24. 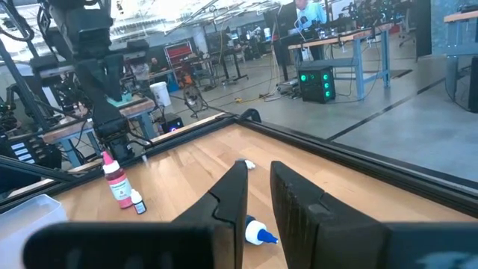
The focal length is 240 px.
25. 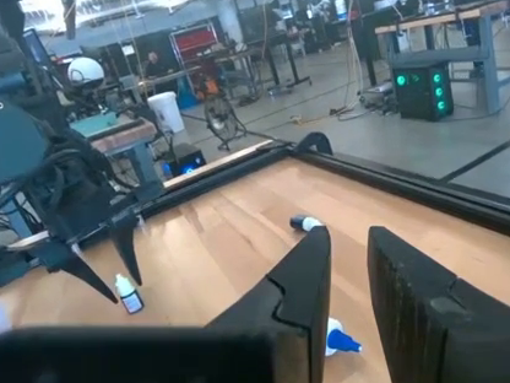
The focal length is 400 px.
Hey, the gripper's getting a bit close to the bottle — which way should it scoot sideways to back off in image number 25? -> right
